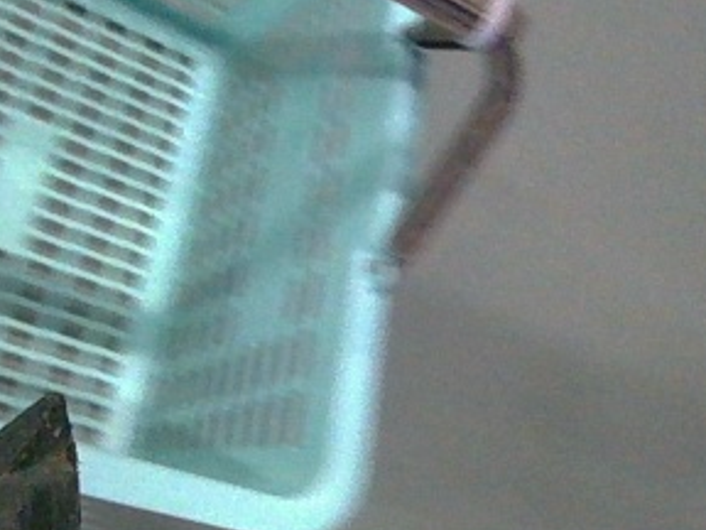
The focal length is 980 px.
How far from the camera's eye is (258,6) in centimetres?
59.4

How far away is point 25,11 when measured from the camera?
22.87 inches

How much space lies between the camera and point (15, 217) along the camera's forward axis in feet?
1.804

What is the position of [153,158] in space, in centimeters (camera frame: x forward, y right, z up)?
(60.1, -12.2, 6.6)

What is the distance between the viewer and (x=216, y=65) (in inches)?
24.84

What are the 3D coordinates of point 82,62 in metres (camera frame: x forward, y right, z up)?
(0.593, -0.163, 0.123)

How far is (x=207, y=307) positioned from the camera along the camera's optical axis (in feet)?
1.767

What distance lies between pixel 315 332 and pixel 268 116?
170 mm

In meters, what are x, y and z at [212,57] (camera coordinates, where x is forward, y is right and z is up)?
(0.631, -0.091, 0.134)

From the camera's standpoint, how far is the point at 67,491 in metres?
0.098

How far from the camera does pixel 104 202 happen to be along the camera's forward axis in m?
0.580

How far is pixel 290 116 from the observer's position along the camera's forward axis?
538mm

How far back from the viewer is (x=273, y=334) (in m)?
0.469
